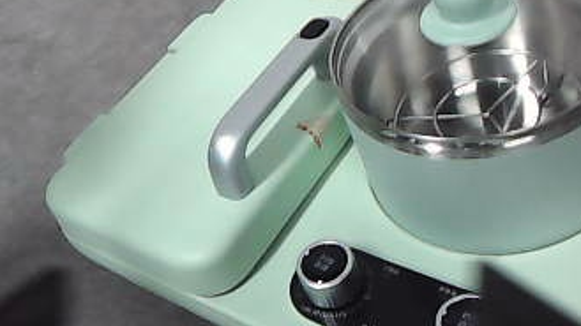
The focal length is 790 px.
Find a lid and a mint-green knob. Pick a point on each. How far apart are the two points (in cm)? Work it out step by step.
Lid: at (493, 50), depth ~ 42.3 cm
Mint-green knob: at (470, 9), depth ~ 40.2 cm
Offset in the image plane ~ 2.6 cm
Depth offset = 42.3 - 40.2 = 2.1 cm
Distance = sqrt(offset in the image plane**2 + depth offset**2) = sqrt(2.6**2 + 2.1**2) = 3.3 cm
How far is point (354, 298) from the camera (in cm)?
43.2
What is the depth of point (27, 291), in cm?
10.6
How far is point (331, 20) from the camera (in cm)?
51.5
